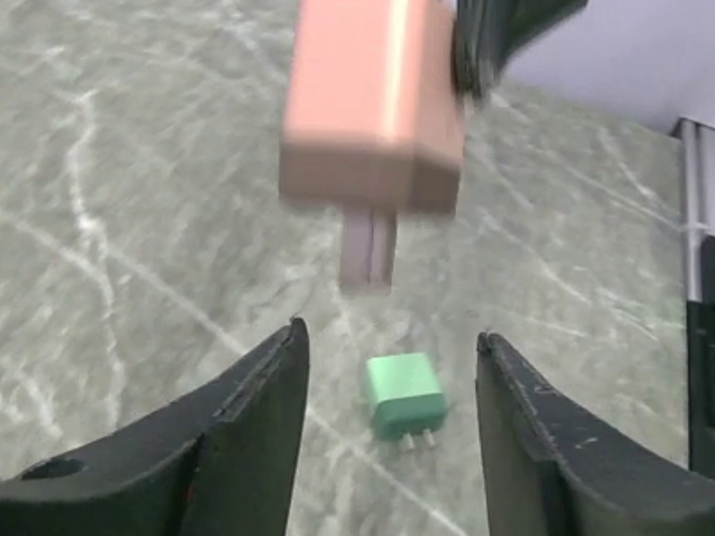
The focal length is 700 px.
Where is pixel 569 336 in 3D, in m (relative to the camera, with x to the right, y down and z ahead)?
(0.154, 0.050, 0.497)

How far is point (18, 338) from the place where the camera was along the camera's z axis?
425 mm

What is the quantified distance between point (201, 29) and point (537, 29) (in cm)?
55.3

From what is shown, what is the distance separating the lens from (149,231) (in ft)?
1.625

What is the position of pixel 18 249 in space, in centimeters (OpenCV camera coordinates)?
(-21.6, -1.2, 46.8)

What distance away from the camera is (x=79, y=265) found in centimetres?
46.7

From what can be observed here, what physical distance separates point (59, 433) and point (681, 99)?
0.651m

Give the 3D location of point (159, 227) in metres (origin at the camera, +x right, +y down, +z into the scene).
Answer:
(-0.136, -0.028, 0.499)

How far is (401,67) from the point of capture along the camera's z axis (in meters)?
0.124

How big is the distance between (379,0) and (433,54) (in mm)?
14

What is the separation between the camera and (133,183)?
52.3 cm

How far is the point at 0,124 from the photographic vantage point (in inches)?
21.26

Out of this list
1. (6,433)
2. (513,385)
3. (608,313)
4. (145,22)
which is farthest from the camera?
(145,22)

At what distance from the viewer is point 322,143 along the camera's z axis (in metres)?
0.129

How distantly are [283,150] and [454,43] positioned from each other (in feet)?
0.138

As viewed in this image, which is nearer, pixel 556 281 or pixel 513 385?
pixel 513 385

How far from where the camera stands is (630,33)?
0.674 meters

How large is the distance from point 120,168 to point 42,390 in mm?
189

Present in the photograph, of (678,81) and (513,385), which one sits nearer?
(513,385)

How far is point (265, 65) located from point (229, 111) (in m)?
0.081

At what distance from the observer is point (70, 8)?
0.653 m

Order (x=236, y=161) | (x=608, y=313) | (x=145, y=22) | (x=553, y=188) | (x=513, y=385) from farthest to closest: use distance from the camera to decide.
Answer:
1. (x=145, y=22)
2. (x=553, y=188)
3. (x=236, y=161)
4. (x=608, y=313)
5. (x=513, y=385)

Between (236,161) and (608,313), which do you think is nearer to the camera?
(608,313)
